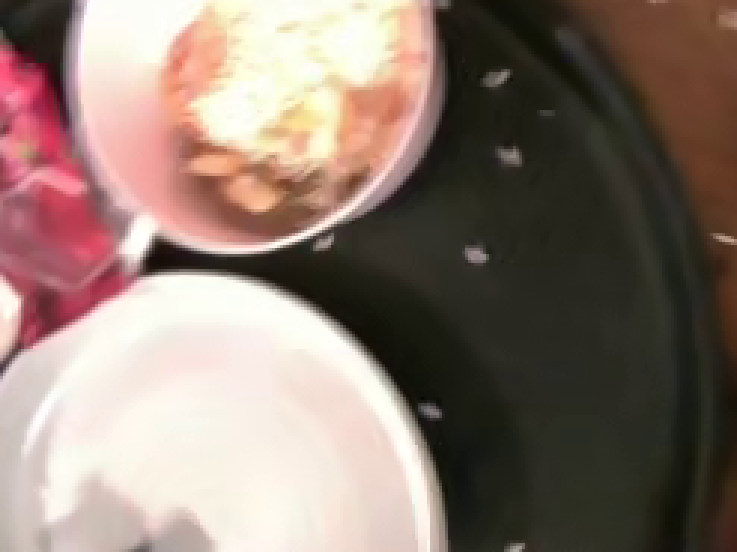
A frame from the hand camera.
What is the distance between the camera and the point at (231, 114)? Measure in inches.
13.4 inches.
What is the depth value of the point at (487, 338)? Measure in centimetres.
33.0 centimetres.
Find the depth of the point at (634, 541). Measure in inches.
12.1 inches.
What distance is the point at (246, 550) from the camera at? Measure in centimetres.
36.0 centimetres.
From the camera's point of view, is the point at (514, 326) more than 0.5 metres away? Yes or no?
No.
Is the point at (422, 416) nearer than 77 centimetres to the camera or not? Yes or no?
Yes.
